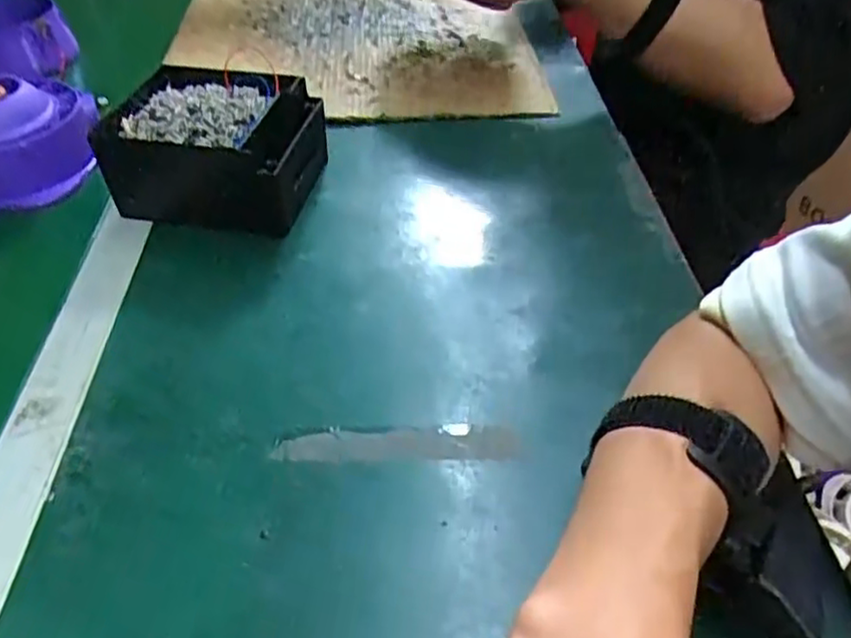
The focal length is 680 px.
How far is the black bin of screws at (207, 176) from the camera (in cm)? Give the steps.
Endpoints: (92, 149), (327, 149)
Actual size ≈ 19.5 cm
Apparent size = 327 − 92 = 235 px
Distance from the camera = focal length × actual size / apparent size = 680 × 19.5 / 235 = 56.4 cm
